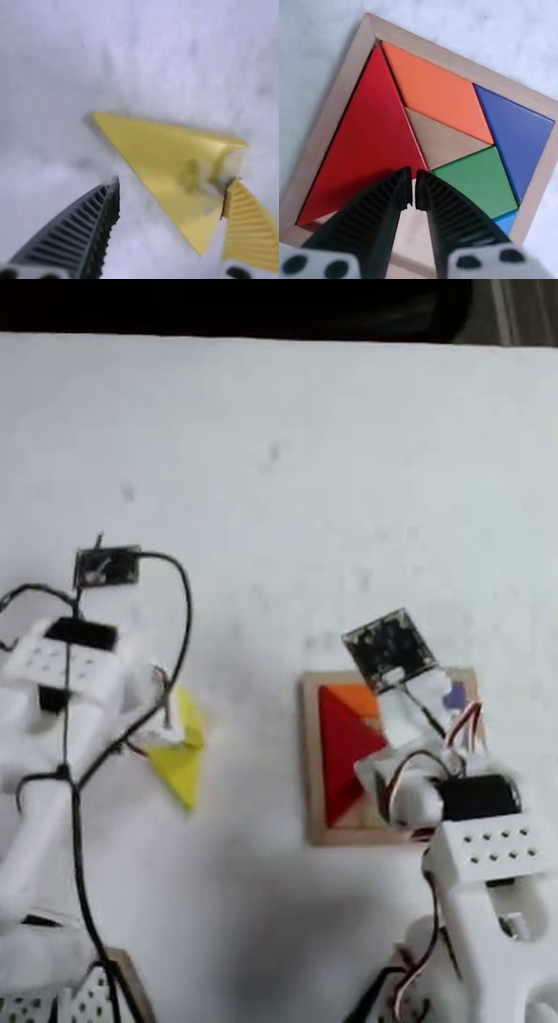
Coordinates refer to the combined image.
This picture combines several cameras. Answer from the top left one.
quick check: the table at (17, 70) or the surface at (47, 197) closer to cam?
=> The table at (17, 70).
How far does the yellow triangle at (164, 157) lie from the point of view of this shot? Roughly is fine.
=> Approximately 127mm.
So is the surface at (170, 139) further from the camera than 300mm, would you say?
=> Nope.
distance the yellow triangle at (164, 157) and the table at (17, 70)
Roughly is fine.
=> Approximately 76mm.
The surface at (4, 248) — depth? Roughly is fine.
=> Approximately 156mm.
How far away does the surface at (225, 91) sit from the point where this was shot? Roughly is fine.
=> Approximately 118mm.
